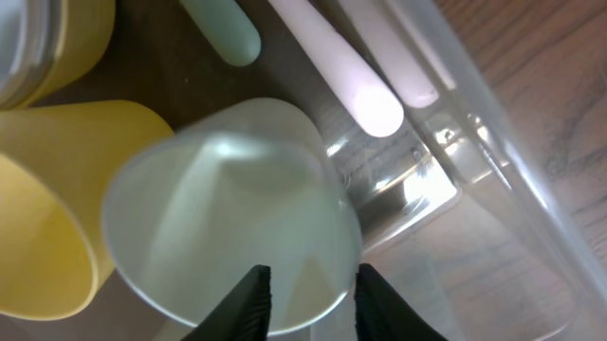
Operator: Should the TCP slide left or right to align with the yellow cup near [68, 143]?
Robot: Easy: left.
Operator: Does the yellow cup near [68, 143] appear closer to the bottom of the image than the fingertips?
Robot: No.
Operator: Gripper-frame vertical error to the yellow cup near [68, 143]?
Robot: Go 1.4 in up.
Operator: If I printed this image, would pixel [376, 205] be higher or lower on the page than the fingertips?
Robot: Pixel [376, 205] is higher in the image.
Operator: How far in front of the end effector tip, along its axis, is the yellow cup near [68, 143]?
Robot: 1.0 in more.
